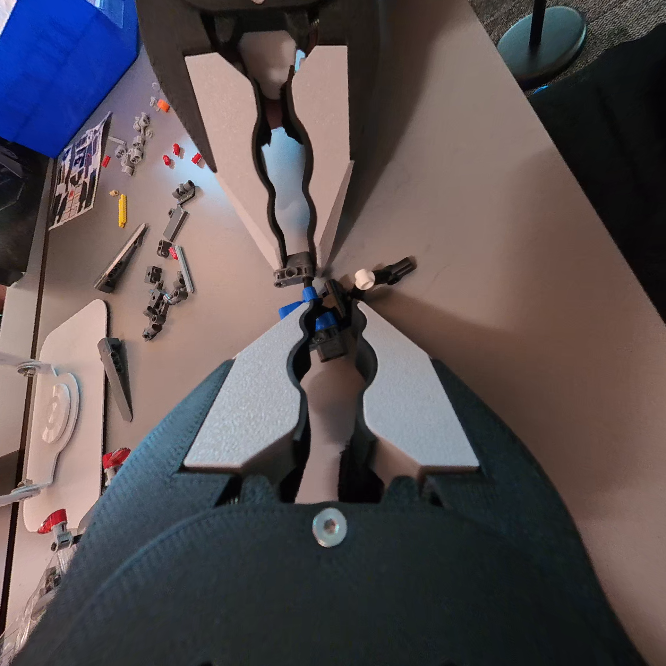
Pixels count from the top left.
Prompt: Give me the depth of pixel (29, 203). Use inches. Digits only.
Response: 19.3

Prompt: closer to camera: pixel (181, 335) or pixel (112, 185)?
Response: pixel (181, 335)

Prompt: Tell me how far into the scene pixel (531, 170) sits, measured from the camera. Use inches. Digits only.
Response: 5.0

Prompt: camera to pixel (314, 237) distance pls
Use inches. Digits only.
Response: 5.9

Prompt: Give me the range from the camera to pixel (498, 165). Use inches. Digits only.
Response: 5.3

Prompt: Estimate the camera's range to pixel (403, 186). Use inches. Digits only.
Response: 6.2

